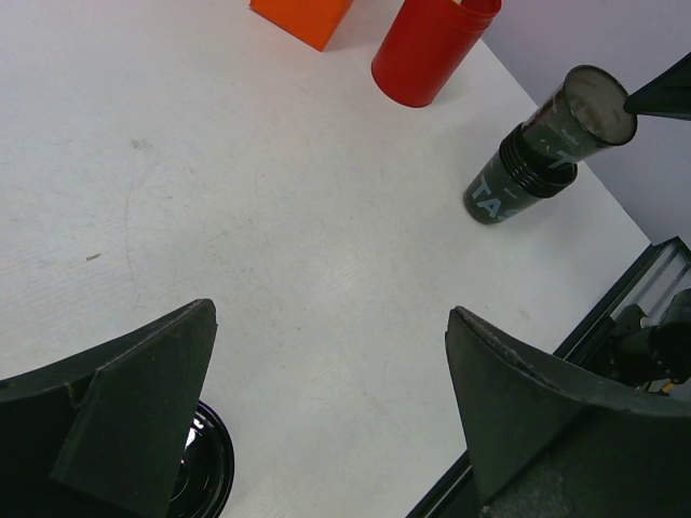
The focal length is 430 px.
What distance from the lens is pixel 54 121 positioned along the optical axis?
0.404 m

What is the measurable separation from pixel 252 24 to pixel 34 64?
0.258 metres

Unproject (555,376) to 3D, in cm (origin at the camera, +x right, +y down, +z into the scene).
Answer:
(4.2, 2.2, 8.4)

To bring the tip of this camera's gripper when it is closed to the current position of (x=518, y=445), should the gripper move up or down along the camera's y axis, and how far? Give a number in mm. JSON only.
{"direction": "down", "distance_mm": 20}

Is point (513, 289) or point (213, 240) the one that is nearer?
point (213, 240)

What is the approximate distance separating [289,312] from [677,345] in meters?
0.413

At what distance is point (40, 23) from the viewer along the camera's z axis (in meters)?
0.440

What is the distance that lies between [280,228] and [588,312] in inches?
16.81

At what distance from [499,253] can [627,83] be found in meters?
0.386

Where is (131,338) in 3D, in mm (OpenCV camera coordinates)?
(-53, 19, 105)

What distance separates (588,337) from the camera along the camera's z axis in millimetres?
540

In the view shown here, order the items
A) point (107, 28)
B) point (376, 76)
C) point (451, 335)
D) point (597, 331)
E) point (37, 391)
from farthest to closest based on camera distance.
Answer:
1. point (376, 76)
2. point (597, 331)
3. point (107, 28)
4. point (451, 335)
5. point (37, 391)

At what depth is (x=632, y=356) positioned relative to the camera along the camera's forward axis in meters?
0.503

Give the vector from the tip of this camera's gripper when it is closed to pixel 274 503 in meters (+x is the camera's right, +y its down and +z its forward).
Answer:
(-0.051, 0.179, 0.195)

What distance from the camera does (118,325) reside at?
1.165 ft

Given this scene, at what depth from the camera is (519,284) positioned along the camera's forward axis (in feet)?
1.774

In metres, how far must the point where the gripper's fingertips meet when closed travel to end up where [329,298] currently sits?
0.288

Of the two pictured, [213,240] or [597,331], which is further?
[597,331]

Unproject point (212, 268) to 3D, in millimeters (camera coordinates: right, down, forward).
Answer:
(-125, 4, 404)

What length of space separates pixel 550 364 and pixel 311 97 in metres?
0.511

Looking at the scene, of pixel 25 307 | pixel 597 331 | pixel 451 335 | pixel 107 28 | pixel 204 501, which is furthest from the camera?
pixel 597 331

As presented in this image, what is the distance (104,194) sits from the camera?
0.394 m

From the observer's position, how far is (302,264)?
44.0 cm

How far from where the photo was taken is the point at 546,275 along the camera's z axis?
565 millimetres

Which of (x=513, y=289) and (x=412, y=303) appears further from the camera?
(x=513, y=289)

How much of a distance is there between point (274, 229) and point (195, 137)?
133 mm

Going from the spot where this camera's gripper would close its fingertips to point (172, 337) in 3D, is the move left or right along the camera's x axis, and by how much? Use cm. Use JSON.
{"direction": "left", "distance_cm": 4.1}
